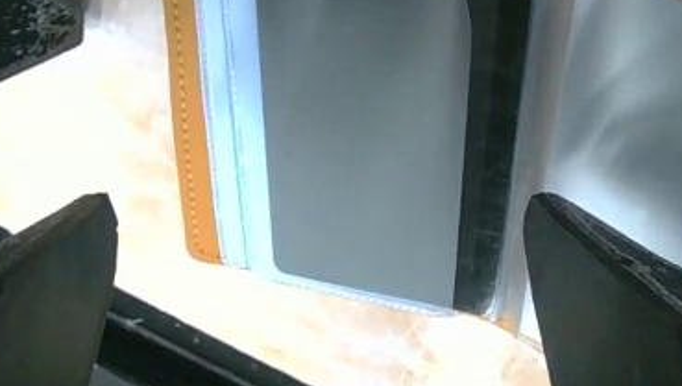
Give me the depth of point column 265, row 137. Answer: Depth: 17.9 centimeters.
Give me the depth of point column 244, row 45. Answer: Depth: 16.7 centimeters.
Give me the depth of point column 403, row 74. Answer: Depth: 15.8 centimeters.
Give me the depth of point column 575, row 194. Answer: Depth: 16.4 centimeters.
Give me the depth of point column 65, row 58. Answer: Depth: 19.7 centimeters.
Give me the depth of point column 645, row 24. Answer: Depth: 14.2 centimeters.
